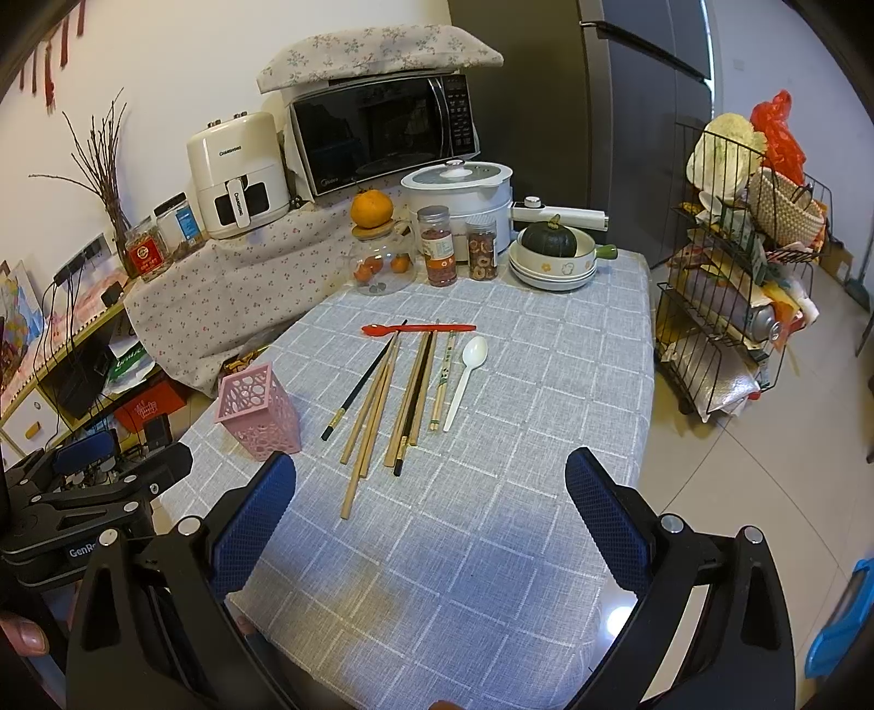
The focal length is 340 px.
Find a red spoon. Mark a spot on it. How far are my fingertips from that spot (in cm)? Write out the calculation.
Where the fingertips would meet: at (433, 454), depth ≈ 12.9 cm
Red spoon: at (418, 328), depth ≈ 55.0 cm
Forward = object depth - fingertip depth = 55.0 - 12.9 = 42.1 cm
Right of the fingertips ≈ -2.1 cm
Down from the fingertips ≈ -9.1 cm
Total distance = √(forward² + right² + down²) = √(42.1² + (-2.1)² + (-9.1)²) = 43.1 cm
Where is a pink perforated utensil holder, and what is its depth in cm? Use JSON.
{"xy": [261, 410], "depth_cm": 33.7}
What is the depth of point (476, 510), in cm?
32.6
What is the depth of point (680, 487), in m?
0.506
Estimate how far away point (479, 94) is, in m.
0.814
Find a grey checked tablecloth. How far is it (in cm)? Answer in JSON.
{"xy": [547, 437], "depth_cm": 37.5}
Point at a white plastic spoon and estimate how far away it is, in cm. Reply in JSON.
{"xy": [465, 377], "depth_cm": 44.8}
